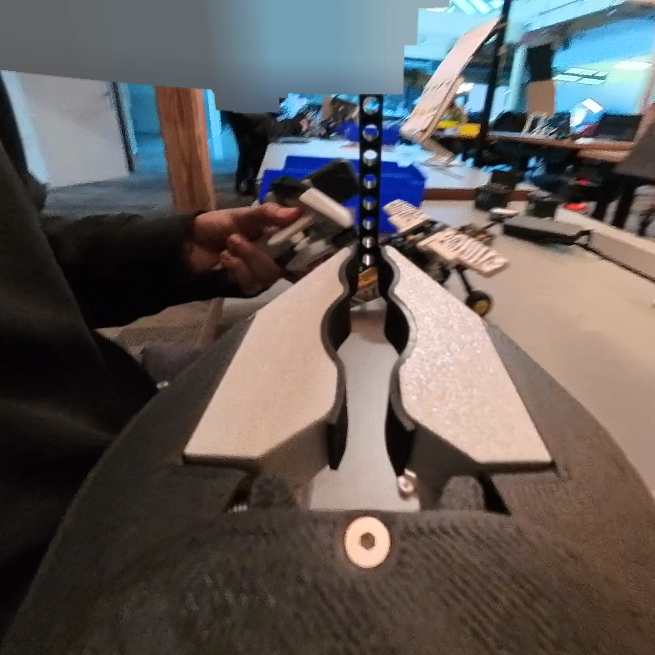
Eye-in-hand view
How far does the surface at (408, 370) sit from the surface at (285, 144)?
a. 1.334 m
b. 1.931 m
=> b.
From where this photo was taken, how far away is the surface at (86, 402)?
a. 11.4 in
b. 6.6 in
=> a.
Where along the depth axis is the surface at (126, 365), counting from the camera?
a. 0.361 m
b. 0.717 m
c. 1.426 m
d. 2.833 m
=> a.
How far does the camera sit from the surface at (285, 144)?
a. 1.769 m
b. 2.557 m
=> a.
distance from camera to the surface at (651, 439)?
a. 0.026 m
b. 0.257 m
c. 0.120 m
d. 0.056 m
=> b.
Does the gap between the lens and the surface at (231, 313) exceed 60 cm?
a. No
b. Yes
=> a.
